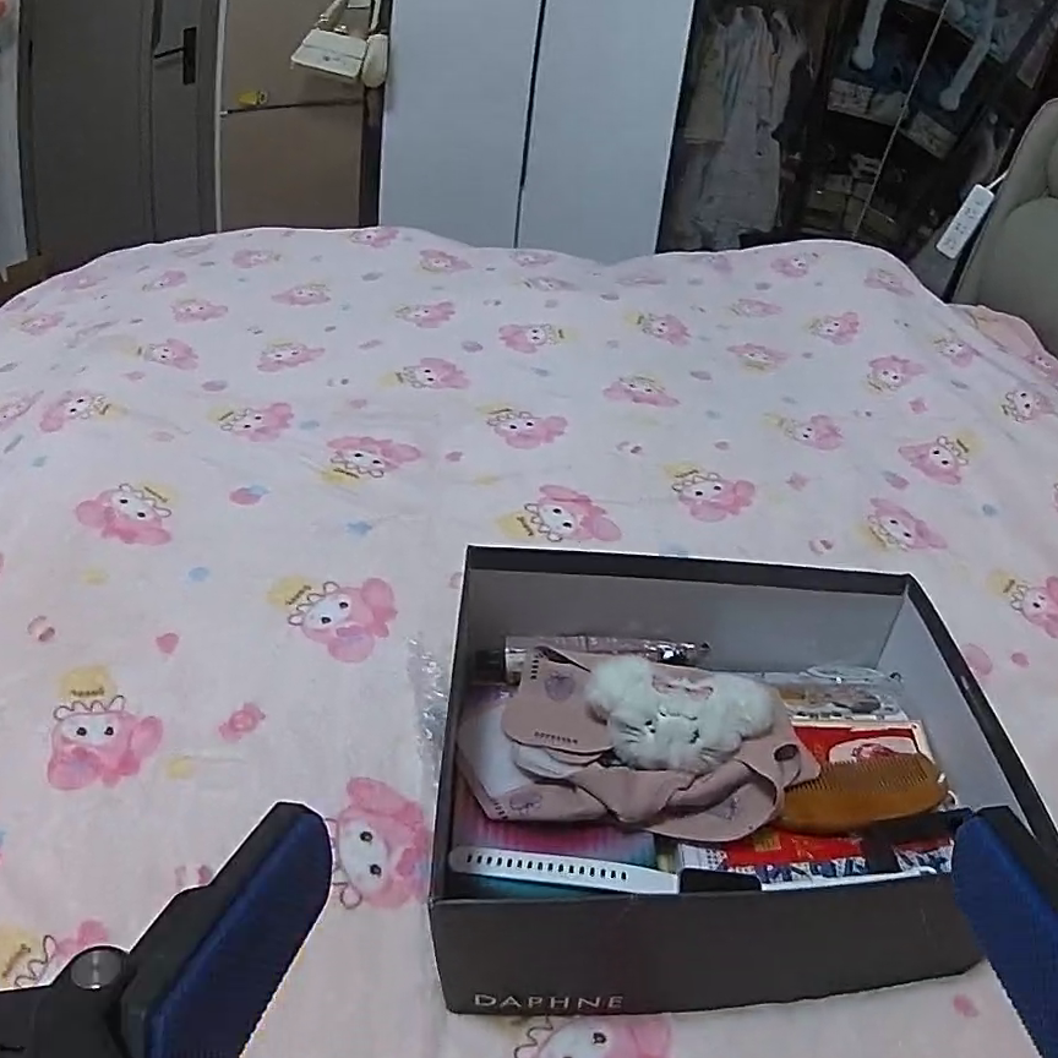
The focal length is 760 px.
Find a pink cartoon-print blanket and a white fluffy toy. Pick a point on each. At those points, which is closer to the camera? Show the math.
Pink cartoon-print blanket: at (125, 584), depth: about 46.9 cm
White fluffy toy: at (690, 723), depth: about 39.6 cm
Compare the depths: 39.6 < 46.9
Answer: white fluffy toy
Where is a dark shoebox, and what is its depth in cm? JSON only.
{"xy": [710, 949], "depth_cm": 29.9}
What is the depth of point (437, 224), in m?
1.81
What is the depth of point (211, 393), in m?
0.71
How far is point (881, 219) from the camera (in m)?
1.95
